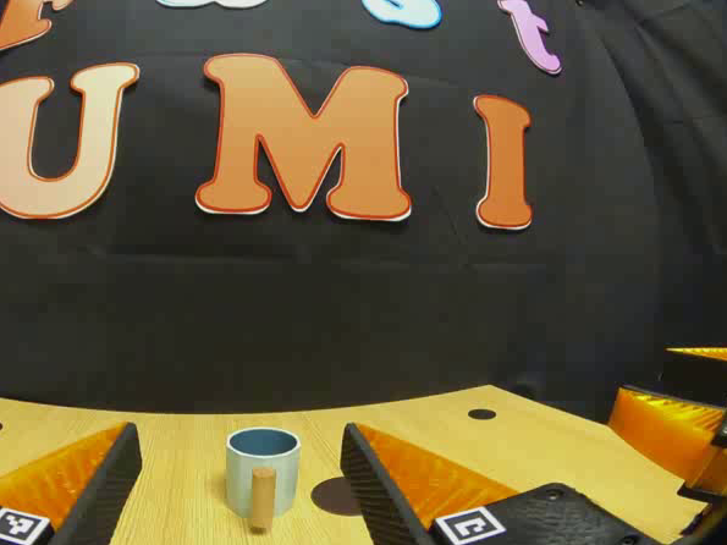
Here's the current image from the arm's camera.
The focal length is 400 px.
> From this vantage point, how far off is the dark round coaster located at [332, 496]? Measure in m. Return JSON.
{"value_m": 0.391}
> is the point at [254, 227] behind the pale blue cup located at [264, 469] depth-wise
Return JSON.
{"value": true}
> Determine whether the point at [66, 528] or the point at [81, 143] is closer to the camera. Return JSON.
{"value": "point at [66, 528]"}
> How far does the camera sit from the point at [235, 44]? Measure in m. Return JSON.
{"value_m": 0.619}
